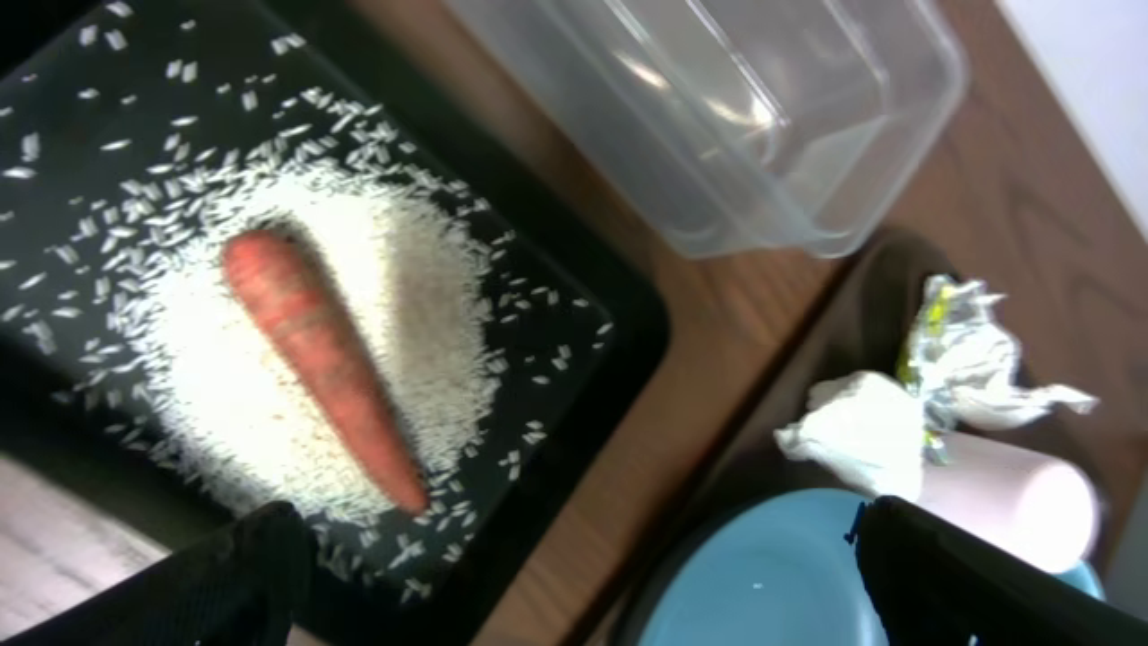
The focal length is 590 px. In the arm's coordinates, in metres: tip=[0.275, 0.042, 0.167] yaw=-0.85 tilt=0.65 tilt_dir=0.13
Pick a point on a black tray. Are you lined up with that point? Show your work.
Black tray: at (348, 61)
Going straight down, the gripper lands at: (419, 426)
Offset right in the picture ~ -0.035 m
Offset up in the picture ~ 0.154 m
Picture right, in the arm's axes = (cos(yaw), sin(yaw)) = (cos(-0.85), sin(-0.85)) = (0.660, -0.751)
Picture up, in the arm's axes = (-sin(yaw), cos(yaw)) = (0.751, 0.660)
Move = offset right * picture right + offset up * picture up = -0.035 * (0.660, -0.751) + 0.154 * (0.751, 0.660) = (0.093, 0.128) m
Target = tip + move = (0.275, 0.042) + (0.093, 0.128) = (0.368, 0.170) m
Distance to move = sqrt(0.093**2 + 0.128**2) = 0.158 m
Lined up (within 0.02 m)? 0.158 >= 0.02, so no
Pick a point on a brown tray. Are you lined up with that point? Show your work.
Brown tray: at (851, 341)
Going straight down, the gripper lands at: (419, 426)
Offset right in the picture ~ 0.252 m
Offset up in the picture ~ 0.043 m
Picture right, in the arm's axes = (cos(yaw), sin(yaw)) = (cos(-0.85), sin(-0.85)) = (0.660, -0.751)
Picture up, in the arm's axes = (-sin(yaw), cos(yaw)) = (0.751, 0.660)
Move = offset right * picture right + offset up * picture up = 0.252 * (0.660, -0.751) + 0.043 * (0.751, 0.660) = (0.199, -0.161) m
Target = tip + move = (0.275, 0.042) + (0.199, -0.161) = (0.474, -0.119) m
Distance to move = sqrt(0.199**2 + (-0.161)**2) = 0.256 m
Lined up (within 0.02 m)? 0.256 >= 0.02, so no
